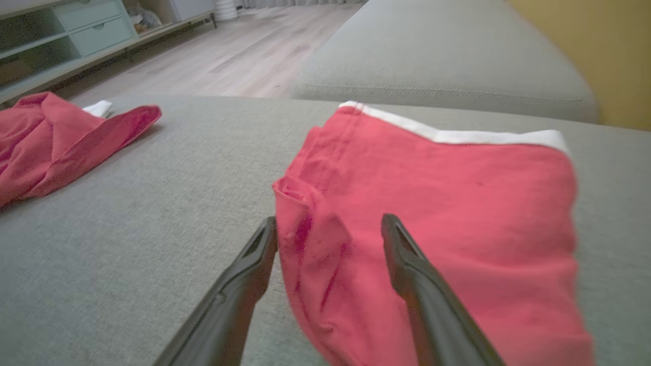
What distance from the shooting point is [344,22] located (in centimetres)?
236.8

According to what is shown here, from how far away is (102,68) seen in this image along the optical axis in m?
2.035

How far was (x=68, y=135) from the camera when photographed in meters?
0.249

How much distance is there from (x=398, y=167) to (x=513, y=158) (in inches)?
2.53

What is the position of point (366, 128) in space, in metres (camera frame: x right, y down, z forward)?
(0.027, -0.035, 0.167)

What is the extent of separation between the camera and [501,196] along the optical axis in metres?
0.130

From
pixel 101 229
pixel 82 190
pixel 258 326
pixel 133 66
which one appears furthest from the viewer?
pixel 133 66

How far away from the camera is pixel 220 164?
0.774 feet

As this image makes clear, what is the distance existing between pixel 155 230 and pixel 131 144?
0.160 metres

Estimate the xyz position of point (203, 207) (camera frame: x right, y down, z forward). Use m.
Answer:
(-0.095, 0.019, 0.195)

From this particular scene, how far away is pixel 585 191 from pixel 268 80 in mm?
1492

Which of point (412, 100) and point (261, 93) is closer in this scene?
point (412, 100)

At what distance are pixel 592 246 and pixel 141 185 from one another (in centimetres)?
34.0

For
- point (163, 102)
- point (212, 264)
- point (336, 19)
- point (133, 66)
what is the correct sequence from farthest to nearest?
point (336, 19) → point (133, 66) → point (163, 102) → point (212, 264)

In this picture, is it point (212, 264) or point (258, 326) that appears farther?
point (212, 264)

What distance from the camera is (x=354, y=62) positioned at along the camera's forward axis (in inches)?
19.85

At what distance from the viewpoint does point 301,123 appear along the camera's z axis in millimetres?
288

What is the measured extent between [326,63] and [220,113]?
28.1 cm

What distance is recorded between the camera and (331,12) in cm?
271.9

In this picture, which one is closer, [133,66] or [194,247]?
[194,247]

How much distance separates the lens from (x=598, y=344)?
10.5 cm

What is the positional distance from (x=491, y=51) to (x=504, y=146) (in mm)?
445

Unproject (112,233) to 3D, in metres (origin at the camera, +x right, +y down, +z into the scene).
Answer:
(-0.163, 0.038, 0.187)
